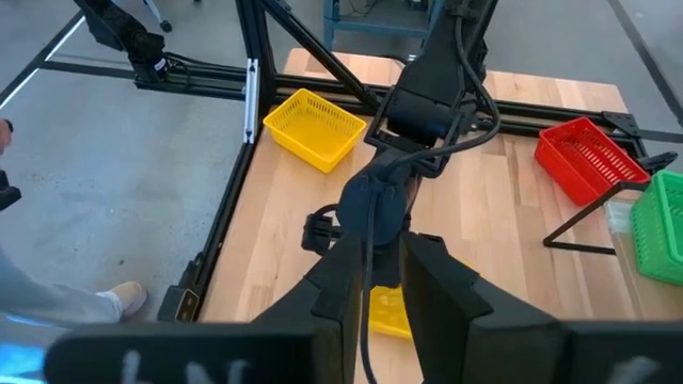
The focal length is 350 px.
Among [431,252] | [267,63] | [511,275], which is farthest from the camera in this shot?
[267,63]

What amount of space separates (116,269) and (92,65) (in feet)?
4.10

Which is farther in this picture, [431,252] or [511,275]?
[511,275]

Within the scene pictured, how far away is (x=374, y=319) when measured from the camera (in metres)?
0.49

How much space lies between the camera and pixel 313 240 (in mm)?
399

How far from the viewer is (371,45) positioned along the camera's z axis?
2.06 m

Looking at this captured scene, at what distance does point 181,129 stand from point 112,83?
532mm

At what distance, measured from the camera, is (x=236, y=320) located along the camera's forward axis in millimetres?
481

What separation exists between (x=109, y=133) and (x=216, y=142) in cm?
51.0

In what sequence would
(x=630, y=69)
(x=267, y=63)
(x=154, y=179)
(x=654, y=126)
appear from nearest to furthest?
(x=267, y=63), (x=154, y=179), (x=654, y=126), (x=630, y=69)

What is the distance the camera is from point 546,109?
702 millimetres

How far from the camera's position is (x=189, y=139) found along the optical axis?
5.300 ft

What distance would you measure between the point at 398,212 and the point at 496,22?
8.092 ft

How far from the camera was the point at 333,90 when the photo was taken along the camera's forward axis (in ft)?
2.32

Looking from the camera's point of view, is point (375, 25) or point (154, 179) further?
point (375, 25)

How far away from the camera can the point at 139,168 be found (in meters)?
1.52

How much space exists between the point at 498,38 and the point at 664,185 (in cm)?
212.4

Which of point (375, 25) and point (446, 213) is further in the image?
point (375, 25)

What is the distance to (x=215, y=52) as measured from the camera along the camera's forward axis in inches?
79.25

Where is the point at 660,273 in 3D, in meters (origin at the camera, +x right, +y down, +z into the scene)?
(0.352, 0.091, 0.372)

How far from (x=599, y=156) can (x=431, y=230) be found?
362mm

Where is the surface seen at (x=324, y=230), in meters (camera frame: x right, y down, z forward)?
(-0.016, 0.046, 0.396)

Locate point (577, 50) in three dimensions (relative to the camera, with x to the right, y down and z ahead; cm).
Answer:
(149.4, -87.7, 212.6)
